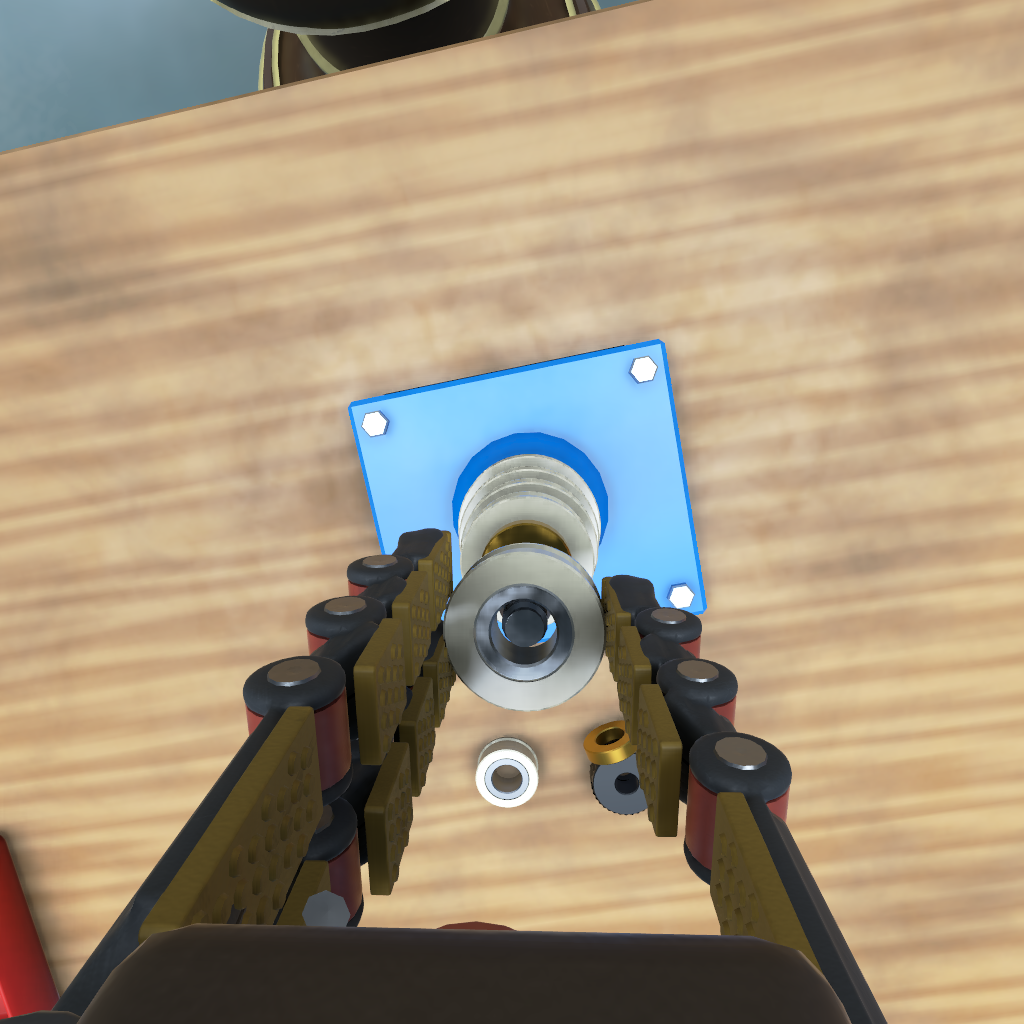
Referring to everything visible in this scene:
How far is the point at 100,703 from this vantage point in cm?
40.4

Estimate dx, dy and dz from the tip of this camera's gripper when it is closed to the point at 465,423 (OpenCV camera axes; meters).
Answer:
(-0.028, -0.078, 0.190)

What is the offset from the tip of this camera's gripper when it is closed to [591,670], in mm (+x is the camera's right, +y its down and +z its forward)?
(17, 9, 6)

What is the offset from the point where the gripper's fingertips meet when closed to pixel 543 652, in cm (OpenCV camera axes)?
(0.5, 0.6, 1.3)

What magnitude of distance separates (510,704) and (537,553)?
1.58 inches

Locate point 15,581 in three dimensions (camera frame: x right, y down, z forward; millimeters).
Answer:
(-289, 41, 394)

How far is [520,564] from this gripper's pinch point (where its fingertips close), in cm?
1.9

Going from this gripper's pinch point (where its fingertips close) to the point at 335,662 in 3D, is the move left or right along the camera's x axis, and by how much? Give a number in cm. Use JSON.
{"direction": "left", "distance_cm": 3.1}

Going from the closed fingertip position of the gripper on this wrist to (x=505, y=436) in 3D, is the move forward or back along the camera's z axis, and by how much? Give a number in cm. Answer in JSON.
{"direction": "forward", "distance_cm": 19.1}

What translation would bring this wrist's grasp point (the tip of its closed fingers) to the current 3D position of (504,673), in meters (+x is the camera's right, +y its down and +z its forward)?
(-0.005, 0.010, 0.008)

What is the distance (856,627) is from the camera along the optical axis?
0.38 m

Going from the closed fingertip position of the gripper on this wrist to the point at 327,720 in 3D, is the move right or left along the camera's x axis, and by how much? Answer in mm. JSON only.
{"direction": "left", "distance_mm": 31}

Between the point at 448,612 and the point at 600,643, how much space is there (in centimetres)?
4.0

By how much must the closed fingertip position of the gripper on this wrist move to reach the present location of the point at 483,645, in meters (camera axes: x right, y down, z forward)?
(-0.011, 0.003, 0.008)

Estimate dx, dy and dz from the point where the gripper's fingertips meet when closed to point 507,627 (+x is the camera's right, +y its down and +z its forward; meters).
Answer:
(-0.005, -0.002, 0.006)

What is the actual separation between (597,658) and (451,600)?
4.0 cm

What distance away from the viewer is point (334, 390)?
370mm

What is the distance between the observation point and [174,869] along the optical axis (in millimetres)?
66

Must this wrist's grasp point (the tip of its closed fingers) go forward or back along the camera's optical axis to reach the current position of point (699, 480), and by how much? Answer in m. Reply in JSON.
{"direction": "forward", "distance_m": 0.205}

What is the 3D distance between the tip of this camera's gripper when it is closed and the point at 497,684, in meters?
0.02
